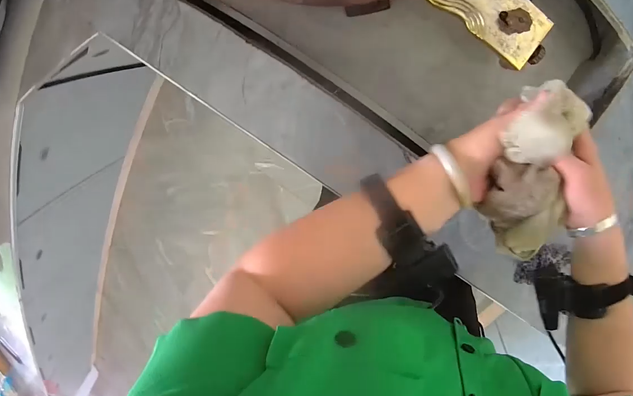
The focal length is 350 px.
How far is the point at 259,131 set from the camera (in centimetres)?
45.6

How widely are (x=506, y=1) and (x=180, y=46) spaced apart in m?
0.46

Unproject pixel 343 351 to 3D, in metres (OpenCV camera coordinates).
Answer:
(0.014, 0.092, 0.192)

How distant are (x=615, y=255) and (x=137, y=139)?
1621 millimetres

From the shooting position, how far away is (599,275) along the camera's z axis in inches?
9.55

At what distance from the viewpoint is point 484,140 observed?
27.2 cm

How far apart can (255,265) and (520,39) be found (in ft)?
1.45

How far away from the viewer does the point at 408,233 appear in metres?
0.28

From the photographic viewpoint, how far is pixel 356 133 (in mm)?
435

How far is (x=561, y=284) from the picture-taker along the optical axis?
274mm

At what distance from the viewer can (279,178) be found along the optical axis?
1357mm

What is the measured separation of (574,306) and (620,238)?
8.5 centimetres

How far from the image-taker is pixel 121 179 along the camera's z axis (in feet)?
4.64

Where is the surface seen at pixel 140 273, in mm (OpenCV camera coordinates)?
(-982, 399, 1689)

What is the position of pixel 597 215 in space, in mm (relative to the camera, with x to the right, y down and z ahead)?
(255, 14, 238)

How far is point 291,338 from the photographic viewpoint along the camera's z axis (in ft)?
0.65
